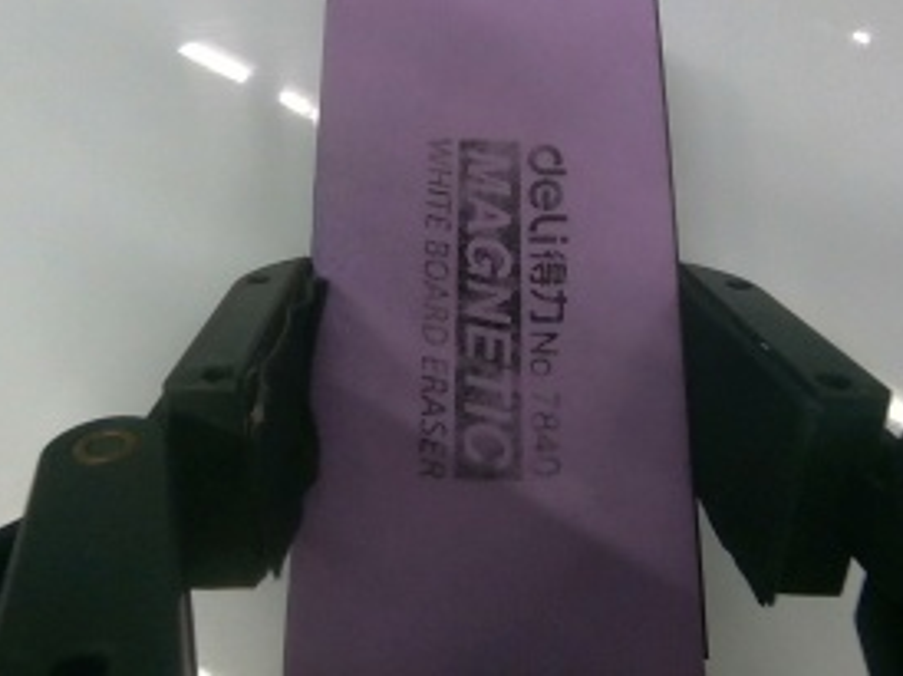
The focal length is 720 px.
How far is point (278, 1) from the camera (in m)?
0.149
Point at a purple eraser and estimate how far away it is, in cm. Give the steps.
Location: (499, 555)
Opposite edges: (324, 313), (677, 313)
Span in pixels = 677 - 324 = 353 px
Actual span ≈ 4.2 cm
Distance = focal length * actual span / span in pixels = 720 * 4.2 / 353 = 8.6 cm
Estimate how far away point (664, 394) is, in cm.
8.2
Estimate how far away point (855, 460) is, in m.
0.065
